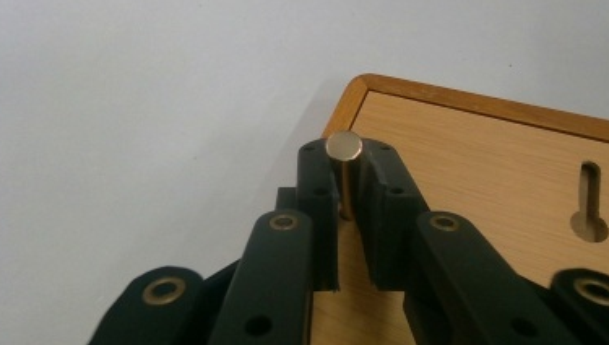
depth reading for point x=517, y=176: 129 mm
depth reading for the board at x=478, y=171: 130 mm
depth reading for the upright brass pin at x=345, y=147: 93 mm
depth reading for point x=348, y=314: 88 mm
